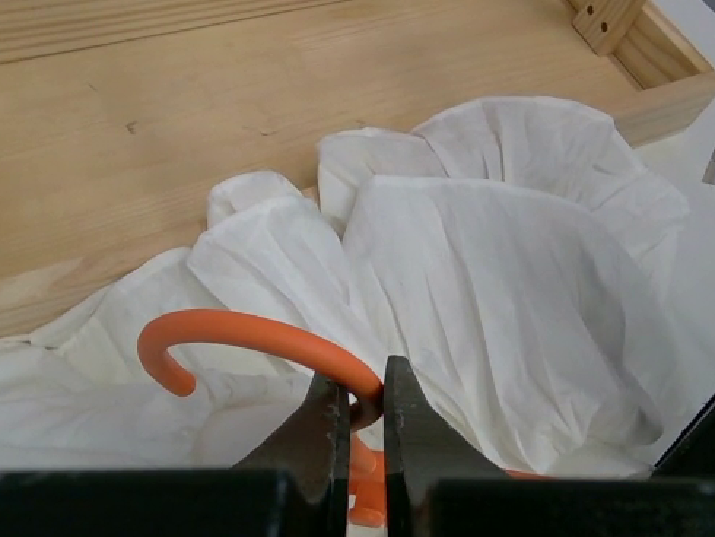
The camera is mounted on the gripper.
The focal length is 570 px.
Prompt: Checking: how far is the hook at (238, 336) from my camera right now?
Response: 125 mm.

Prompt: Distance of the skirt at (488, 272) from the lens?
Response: 312 mm.

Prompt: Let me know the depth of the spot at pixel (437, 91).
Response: 462 mm.

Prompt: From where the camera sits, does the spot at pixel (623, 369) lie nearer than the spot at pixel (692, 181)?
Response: Yes.

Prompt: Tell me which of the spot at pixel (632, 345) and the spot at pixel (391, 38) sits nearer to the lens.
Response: The spot at pixel (632, 345).

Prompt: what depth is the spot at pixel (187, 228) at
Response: 312 mm.

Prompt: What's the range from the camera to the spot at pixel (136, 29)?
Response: 436 mm.

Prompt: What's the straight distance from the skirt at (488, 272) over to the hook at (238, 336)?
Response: 211 mm.

